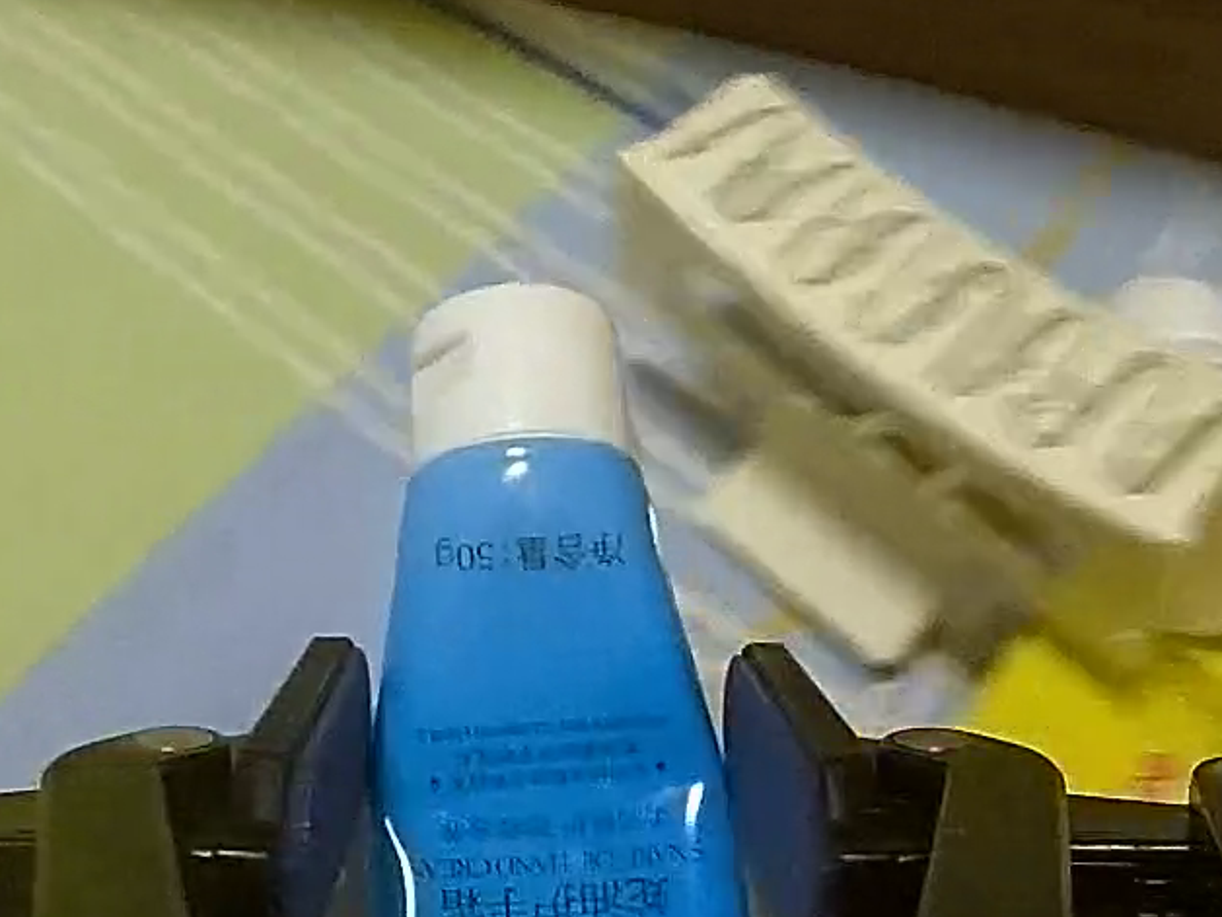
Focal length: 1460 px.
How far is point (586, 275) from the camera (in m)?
0.22
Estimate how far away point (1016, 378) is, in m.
0.16
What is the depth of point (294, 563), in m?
0.18
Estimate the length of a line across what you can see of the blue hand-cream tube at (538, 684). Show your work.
Physical span ≈ 3.0 cm
Edge pixels: (378, 693), (695, 676)
Apparent span = √((695 − 378)² + (693 − 676)²) = 317 px
